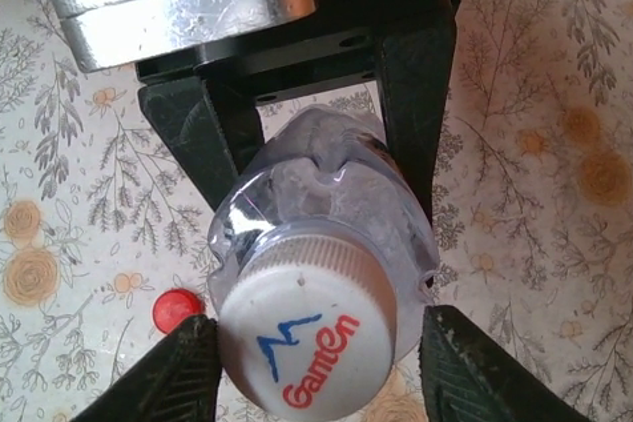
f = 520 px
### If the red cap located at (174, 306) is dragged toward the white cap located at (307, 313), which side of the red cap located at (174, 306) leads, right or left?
right

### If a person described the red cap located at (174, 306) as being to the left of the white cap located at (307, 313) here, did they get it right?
yes

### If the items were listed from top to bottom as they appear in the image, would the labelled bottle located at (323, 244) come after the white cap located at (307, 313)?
no

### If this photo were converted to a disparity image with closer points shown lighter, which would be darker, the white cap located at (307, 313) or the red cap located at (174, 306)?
the red cap

